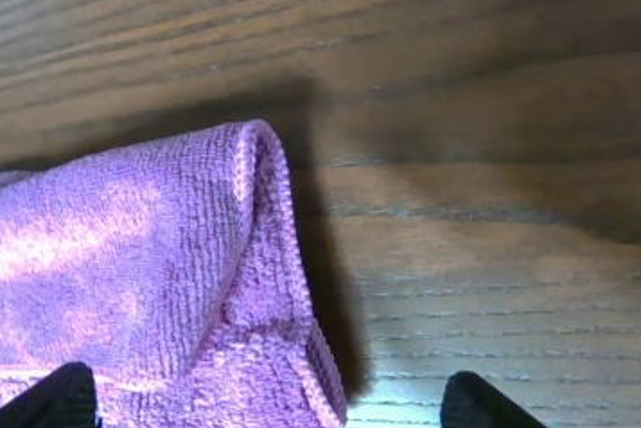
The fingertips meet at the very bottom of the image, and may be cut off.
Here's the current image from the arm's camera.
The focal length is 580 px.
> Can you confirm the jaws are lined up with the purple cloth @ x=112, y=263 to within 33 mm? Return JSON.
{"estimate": false}
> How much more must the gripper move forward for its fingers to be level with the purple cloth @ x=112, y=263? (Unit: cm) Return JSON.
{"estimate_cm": 7.8}
